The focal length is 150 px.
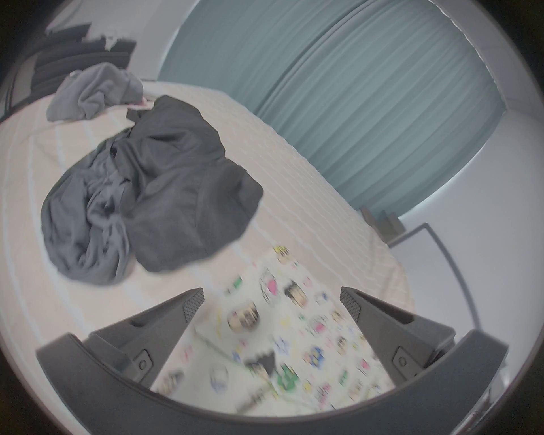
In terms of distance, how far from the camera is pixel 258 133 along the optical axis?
0.701m

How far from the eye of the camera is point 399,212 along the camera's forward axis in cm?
126.8

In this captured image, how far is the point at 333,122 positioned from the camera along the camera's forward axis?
41.41 inches

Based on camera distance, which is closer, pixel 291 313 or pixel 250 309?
pixel 250 309

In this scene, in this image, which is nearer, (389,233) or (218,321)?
(218,321)

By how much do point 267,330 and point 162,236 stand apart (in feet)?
0.653

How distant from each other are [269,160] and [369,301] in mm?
571

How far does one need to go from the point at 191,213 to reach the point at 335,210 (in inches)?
28.24

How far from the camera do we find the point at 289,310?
238 mm

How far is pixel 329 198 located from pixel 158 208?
793 millimetres

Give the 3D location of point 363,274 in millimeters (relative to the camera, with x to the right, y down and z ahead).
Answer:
(379, 236, 521)

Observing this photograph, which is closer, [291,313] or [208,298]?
[208,298]

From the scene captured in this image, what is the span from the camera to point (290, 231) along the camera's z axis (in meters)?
0.378

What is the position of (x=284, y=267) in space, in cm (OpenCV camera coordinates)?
(2.6, 10.2, 29.0)

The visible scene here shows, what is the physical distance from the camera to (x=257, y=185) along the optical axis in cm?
33.5

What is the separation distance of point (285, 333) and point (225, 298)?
0.119 meters

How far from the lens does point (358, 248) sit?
0.641 meters

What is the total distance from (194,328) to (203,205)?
0.522 feet

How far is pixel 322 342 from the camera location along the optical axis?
0.231m

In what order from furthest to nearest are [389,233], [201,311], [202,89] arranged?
1. [389,233]
2. [202,89]
3. [201,311]

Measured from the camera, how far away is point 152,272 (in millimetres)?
149

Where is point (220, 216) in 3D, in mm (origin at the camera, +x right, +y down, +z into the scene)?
(-74, -2, 206)

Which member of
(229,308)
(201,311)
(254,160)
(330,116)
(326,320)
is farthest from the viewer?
(330,116)
